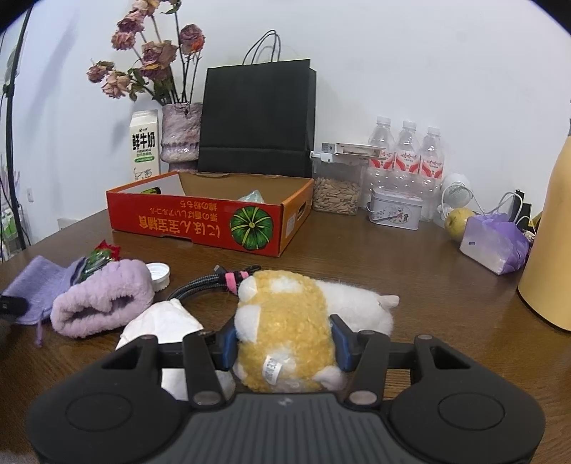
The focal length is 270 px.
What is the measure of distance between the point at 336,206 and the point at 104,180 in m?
0.838

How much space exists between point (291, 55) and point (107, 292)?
25.16 inches

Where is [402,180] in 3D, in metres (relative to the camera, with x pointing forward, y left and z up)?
(0.533, -0.257, 0.172)

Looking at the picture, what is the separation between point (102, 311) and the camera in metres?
0.170

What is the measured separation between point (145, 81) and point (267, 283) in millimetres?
717

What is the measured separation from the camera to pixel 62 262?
11.41 inches

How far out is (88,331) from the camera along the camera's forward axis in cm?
16.8

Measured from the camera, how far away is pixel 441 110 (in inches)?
18.85

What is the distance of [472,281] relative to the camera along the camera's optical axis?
12.13 inches

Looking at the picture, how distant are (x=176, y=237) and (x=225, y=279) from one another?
0.175m

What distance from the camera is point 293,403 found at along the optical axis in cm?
5.4

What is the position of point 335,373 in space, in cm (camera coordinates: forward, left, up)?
(9.8, -1.9, -4.6)

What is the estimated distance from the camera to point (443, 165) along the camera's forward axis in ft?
1.635

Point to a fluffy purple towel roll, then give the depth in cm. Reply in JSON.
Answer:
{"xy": [100, 300], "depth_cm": 16.7}

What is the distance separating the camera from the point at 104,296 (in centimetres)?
17.0

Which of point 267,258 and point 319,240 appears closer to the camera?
point 267,258

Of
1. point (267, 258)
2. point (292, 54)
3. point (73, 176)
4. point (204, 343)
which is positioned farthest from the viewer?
point (73, 176)

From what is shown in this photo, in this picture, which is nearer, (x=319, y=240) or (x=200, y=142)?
(x=319, y=240)
